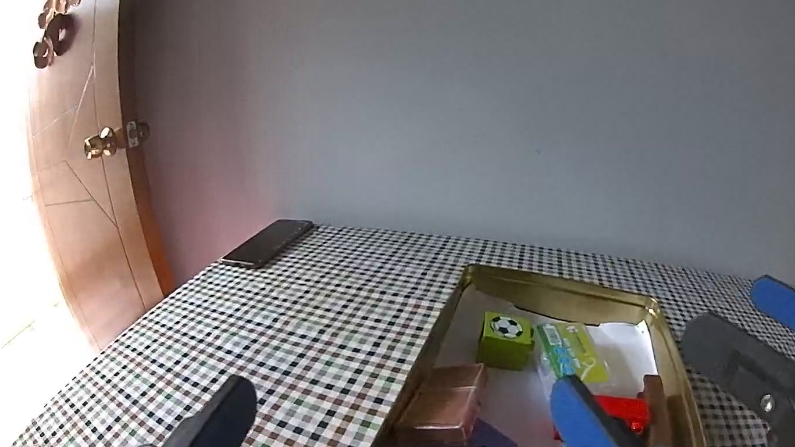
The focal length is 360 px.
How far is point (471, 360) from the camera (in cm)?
27.3
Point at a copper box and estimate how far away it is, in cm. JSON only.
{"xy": [448, 406], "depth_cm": 19.6}
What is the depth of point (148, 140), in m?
0.637
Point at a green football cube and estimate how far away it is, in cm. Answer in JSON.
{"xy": [506, 339], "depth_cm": 25.4}
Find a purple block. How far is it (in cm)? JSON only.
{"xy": [496, 439], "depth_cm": 18.9}
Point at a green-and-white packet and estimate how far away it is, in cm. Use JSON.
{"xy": [573, 360], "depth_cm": 23.8}
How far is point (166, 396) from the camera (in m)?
0.243
